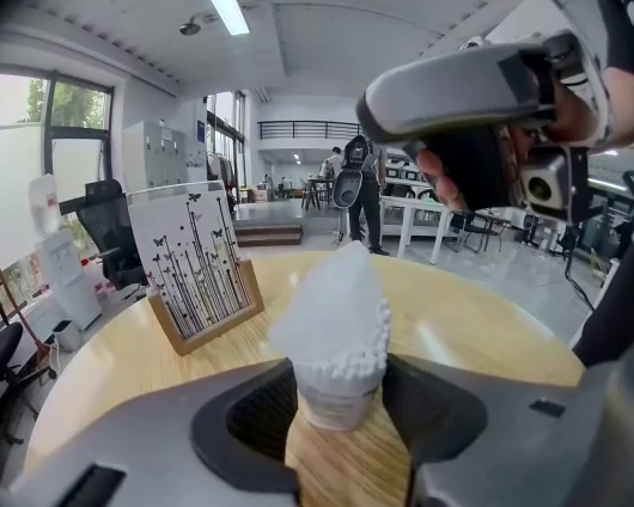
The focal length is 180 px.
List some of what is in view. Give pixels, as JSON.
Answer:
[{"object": "hazy translucent cap", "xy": [336, 294]}, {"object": "small white cotton swab container", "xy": [336, 386]}]

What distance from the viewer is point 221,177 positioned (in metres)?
3.997

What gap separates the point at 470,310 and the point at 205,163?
15.928 ft

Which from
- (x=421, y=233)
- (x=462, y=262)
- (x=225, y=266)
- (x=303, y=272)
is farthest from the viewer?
(x=421, y=233)

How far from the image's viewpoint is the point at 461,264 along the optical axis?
80.61 inches

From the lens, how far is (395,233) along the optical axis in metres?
2.822

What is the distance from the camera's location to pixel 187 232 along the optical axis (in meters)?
0.143

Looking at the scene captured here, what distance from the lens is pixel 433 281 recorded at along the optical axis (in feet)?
0.843

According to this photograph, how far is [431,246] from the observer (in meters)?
2.652

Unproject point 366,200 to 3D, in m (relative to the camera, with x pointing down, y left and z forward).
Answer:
(-0.620, -0.560, 1.990)

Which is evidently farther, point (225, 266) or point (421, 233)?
point (421, 233)

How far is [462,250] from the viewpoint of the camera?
2568 mm

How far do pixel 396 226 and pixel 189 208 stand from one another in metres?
3.454

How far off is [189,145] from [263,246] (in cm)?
270.0

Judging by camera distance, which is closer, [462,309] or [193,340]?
[193,340]

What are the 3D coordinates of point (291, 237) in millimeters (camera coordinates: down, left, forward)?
(-256, 405, 2836)

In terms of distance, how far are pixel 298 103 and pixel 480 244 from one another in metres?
5.522

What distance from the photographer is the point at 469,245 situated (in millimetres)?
2793
